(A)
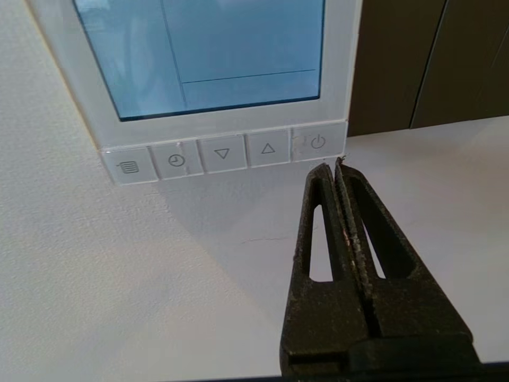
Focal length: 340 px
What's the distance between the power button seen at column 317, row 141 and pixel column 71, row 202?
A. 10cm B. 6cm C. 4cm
A.
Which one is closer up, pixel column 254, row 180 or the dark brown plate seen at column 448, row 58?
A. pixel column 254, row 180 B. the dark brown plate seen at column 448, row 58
B.
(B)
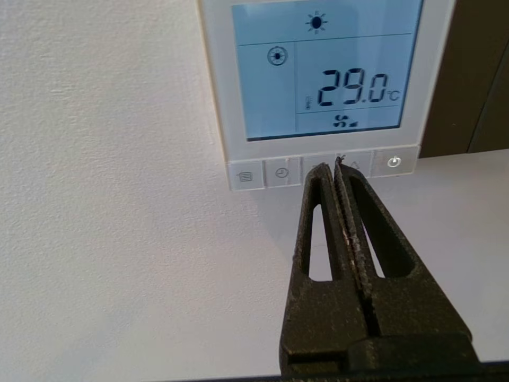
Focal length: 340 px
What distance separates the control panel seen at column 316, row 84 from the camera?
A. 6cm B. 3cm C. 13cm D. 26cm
C.
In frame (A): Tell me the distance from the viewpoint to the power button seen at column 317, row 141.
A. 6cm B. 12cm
B.
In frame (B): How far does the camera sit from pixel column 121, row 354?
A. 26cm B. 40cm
A.
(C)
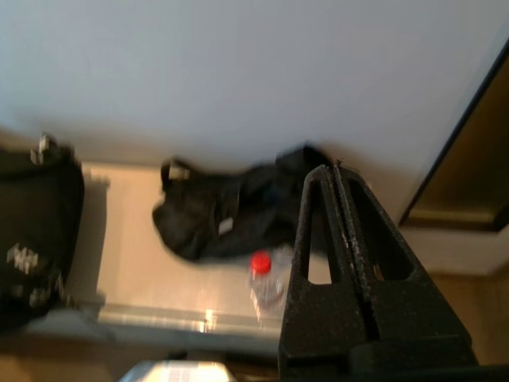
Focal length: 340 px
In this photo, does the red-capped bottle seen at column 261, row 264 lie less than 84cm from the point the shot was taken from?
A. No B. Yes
B.
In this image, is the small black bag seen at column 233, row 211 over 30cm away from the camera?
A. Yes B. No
A.
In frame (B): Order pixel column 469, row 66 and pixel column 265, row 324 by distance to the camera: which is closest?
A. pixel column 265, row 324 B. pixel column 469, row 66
B.
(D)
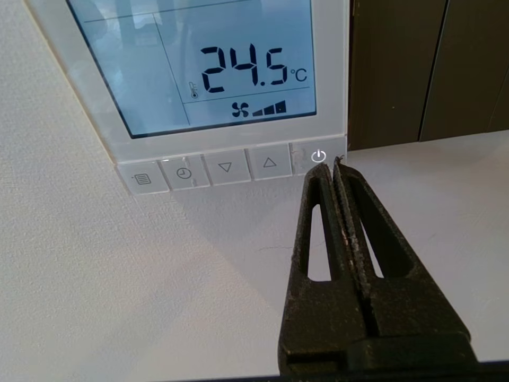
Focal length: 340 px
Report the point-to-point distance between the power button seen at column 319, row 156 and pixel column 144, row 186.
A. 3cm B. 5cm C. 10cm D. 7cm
D.
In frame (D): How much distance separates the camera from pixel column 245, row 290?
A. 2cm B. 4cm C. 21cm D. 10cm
C.
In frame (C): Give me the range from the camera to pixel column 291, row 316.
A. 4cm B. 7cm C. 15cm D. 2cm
B.
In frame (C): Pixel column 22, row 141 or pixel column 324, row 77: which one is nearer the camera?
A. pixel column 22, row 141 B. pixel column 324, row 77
B.
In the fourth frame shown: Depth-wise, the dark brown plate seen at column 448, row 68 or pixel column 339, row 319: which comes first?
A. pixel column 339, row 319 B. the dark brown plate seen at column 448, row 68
A.
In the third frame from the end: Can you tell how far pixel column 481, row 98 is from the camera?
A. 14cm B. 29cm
A.
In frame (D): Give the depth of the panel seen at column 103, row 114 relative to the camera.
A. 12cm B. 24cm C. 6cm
A.
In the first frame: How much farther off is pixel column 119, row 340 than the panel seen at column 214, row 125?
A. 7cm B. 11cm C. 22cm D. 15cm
B.
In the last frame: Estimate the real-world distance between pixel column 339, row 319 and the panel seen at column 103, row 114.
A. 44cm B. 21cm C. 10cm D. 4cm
C.
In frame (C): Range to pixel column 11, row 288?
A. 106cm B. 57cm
B.
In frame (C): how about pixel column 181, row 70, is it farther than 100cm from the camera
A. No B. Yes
A.
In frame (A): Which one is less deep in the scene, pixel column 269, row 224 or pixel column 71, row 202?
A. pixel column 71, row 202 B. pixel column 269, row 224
A.
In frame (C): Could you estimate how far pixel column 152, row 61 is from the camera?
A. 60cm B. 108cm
A.
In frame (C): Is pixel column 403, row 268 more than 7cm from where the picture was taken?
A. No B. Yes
B.
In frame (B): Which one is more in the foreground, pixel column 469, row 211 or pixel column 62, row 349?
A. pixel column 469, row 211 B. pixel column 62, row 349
A.
